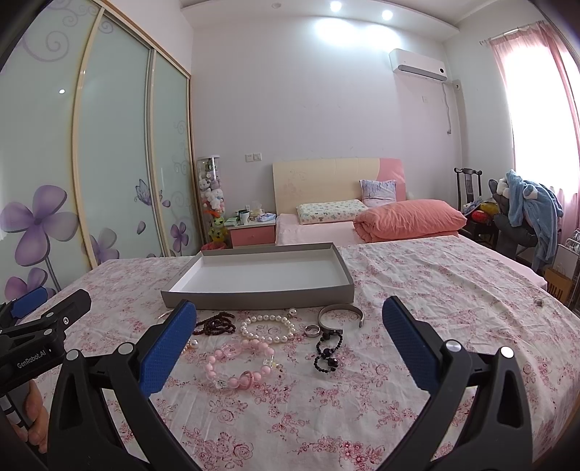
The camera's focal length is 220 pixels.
sensor-to-table near (326, 417) distance:
153 mm.
camera distance the spot at (302, 121) minus the spot at (107, 256):
1248 mm.
the spot at (413, 225) distance to camera:
1184 mm.
estimated depth of the spot at (284, 316):
320 mm.
range to the spot at (419, 230):
1178 mm.
the spot at (107, 304) distance from viewpoint:
338 mm.
lens-to-grey tray near (253, 299) distance:
329 mm.
